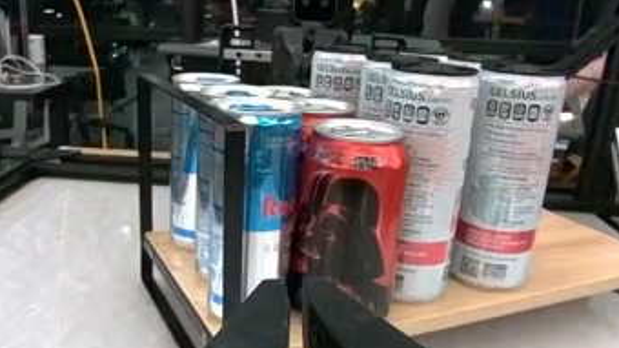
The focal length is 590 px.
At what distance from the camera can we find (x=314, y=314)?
0.295 ft

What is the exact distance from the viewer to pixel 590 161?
775 millimetres

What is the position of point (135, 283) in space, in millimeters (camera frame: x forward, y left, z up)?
(494, 151, -95)

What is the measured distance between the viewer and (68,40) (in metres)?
3.230

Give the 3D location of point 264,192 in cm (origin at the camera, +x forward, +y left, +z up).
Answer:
(33.5, 2.6, -1.0)

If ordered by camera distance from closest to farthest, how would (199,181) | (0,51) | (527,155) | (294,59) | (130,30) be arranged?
(199,181) < (527,155) < (294,59) < (0,51) < (130,30)

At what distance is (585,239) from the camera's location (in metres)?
0.553

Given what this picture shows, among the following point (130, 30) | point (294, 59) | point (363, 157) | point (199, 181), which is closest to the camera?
point (363, 157)

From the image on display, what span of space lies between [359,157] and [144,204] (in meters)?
0.227

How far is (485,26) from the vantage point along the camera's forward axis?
353.1 cm

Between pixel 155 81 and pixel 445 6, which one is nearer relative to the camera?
pixel 155 81

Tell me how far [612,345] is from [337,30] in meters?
0.354

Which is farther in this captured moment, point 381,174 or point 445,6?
point 445,6

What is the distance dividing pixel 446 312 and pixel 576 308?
17.9 cm

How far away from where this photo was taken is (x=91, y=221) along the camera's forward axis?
2.024 feet

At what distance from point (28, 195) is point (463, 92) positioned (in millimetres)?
533

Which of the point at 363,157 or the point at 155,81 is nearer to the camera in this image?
the point at 363,157

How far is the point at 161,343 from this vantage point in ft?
1.345

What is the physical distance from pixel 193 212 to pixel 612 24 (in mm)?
546

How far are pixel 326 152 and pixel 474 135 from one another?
13.3 cm

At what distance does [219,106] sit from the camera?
0.345 m

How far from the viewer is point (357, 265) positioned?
0.348 m

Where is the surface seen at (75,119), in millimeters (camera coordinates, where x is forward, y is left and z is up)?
(2327, 960, 226)
